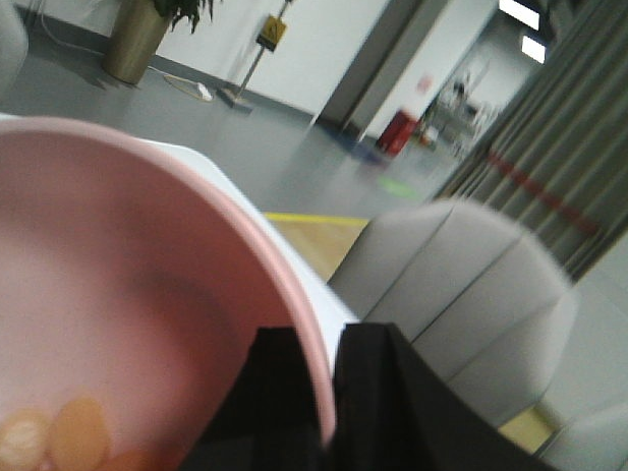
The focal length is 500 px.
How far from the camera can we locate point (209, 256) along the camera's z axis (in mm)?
143

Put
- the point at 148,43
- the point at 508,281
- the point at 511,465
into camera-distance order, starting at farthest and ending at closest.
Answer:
1. the point at 148,43
2. the point at 508,281
3. the point at 511,465

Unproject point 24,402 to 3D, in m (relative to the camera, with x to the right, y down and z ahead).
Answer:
(-0.087, 0.050, 0.153)

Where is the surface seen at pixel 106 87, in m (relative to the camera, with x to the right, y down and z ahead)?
(-0.999, -0.711, 2.426)

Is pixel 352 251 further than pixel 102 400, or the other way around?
pixel 352 251

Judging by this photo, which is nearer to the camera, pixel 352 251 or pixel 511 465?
pixel 511 465

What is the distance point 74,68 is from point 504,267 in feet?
7.30

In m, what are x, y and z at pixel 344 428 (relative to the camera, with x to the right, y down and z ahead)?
(0.005, 0.034, 0.089)

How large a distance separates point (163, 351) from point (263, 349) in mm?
63

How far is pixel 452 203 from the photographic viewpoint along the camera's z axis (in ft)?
3.48

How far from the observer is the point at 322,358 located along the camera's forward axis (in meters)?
0.10

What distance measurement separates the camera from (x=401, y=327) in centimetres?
106.6

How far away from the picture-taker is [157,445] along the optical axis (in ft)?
0.51

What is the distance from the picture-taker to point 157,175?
0.12 meters

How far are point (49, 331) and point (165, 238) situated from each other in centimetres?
5.0

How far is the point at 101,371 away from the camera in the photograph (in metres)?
0.16

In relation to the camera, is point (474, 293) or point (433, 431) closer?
point (433, 431)

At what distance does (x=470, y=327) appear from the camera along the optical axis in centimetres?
100.0

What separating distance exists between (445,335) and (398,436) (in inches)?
38.94

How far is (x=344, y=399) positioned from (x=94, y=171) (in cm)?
8.0

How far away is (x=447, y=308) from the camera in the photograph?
1043 millimetres

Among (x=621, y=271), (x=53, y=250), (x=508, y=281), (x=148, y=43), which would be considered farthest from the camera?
(x=148, y=43)

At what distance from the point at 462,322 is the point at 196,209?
96.1cm
